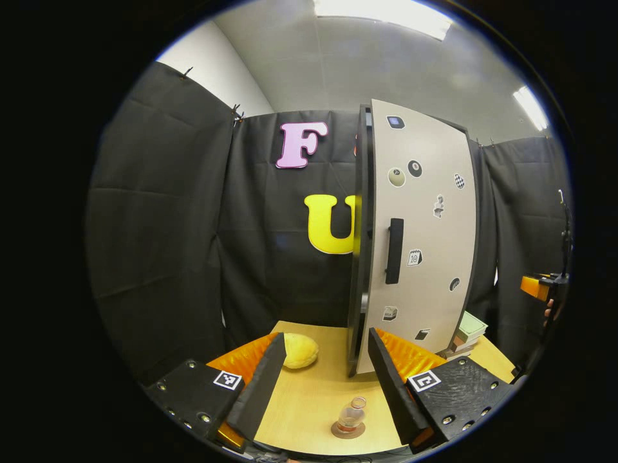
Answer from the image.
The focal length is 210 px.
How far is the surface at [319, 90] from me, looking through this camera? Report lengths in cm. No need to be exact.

161 centimetres

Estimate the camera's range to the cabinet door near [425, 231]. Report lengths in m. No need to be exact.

0.45 metres

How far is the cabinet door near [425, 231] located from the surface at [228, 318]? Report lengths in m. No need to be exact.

1.13 metres

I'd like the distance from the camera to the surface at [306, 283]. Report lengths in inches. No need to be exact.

38 inches

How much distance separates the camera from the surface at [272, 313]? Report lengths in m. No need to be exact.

1.00 metres

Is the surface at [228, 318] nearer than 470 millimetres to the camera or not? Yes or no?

no

